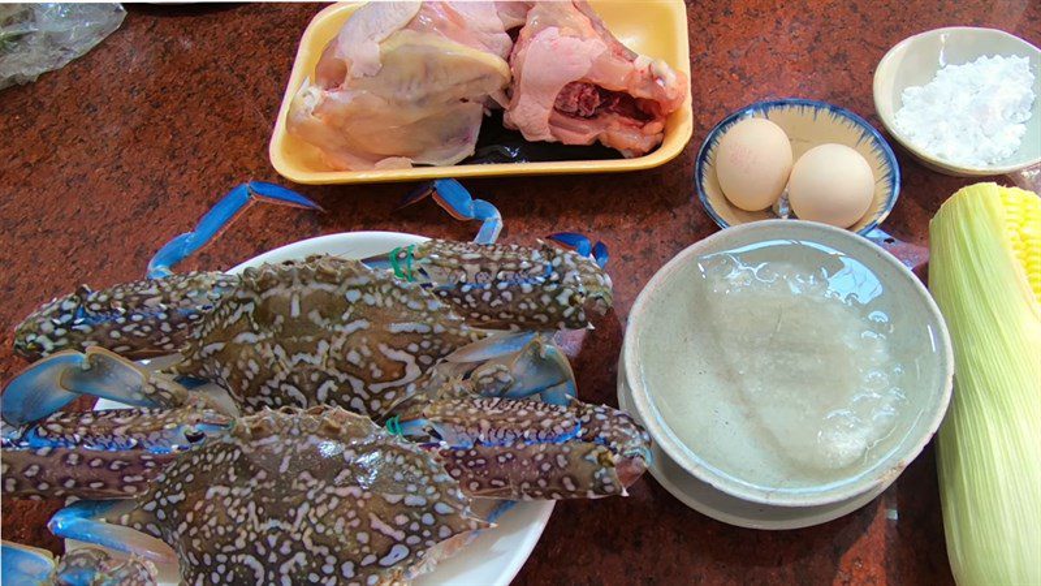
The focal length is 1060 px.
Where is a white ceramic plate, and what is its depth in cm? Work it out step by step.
Location: (730, 503)
Edge pixels: (618, 404), (842, 516)
Size in the image = √((842 - 618)² + (516 - 404)²) = 250 px
Physical size ≈ 12.3 cm
Distance = focal length · physical size / size in the image = 1060 · 12.3 / 250 = 52.2 cm
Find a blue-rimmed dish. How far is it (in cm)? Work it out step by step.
Location: (803, 137)
Edge pixels: (696, 163), (892, 153)
Size in the image = √((892 - 696)² + (163 - 153)²) = 196 px
Physical size ≈ 11.8 cm
Distance = focal length · physical size / size in the image = 1060 · 11.8 / 196 = 63.8 cm
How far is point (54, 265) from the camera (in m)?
0.689
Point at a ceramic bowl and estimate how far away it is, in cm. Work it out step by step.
Location: (698, 369)
Edge pixels: (622, 353), (950, 371)
Size in the image = √((950 - 622)² + (371 - 353)²) = 328 px
Physical size ≈ 16.5 cm
Distance = focal length · physical size / size in the image = 1060 · 16.5 / 328 = 53.3 cm
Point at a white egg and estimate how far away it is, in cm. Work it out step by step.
Location: (754, 163)
Edge pixels: (747, 210), (759, 119)
Size in the image = √((759 - 747)² + (210 - 119)²) = 92 px
Physical size ≈ 5.3 cm
Distance = focal length · physical size / size in the image = 1060 · 5.3 / 92 = 61.1 cm
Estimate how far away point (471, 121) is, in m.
0.673
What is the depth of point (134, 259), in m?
0.683
